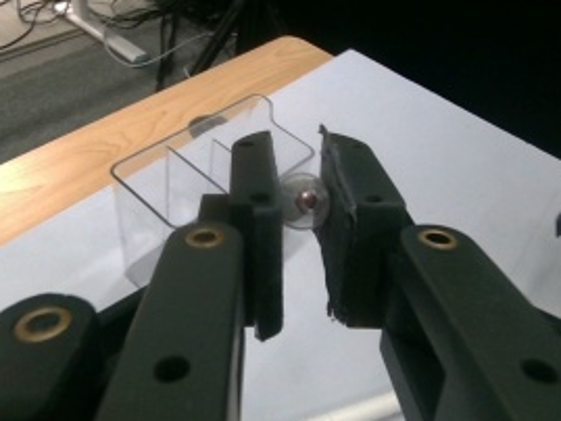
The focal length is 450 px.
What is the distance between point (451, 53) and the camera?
42.09 inches

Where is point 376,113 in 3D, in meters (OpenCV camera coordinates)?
(0.109, -0.110, 0.521)

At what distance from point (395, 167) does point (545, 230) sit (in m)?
0.15

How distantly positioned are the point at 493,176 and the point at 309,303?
268 mm

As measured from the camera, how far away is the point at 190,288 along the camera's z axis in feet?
0.22

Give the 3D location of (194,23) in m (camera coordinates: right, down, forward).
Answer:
(-0.360, -0.783, 1.890)

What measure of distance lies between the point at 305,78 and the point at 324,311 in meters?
0.32

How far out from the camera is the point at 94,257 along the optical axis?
0.33 m

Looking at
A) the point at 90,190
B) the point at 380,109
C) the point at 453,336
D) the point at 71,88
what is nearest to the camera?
the point at 453,336

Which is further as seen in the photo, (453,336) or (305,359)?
(305,359)

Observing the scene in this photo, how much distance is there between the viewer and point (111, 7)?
185.9cm

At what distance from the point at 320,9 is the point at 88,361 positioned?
4.577 feet

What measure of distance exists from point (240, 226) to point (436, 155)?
0.44 m

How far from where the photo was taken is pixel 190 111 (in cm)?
49.7

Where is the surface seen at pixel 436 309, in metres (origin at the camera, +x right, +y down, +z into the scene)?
(0.023, 0.014, 0.066)

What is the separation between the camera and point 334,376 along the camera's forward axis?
0.980 feet

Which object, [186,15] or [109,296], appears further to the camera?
[186,15]

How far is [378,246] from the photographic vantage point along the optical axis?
90 millimetres

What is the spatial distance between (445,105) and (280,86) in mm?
203

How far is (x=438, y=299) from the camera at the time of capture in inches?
2.60

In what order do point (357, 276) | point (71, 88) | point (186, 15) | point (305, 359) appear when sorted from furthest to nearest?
1. point (186, 15)
2. point (71, 88)
3. point (305, 359)
4. point (357, 276)

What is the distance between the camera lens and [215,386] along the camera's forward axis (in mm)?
52

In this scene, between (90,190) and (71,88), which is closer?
(90,190)
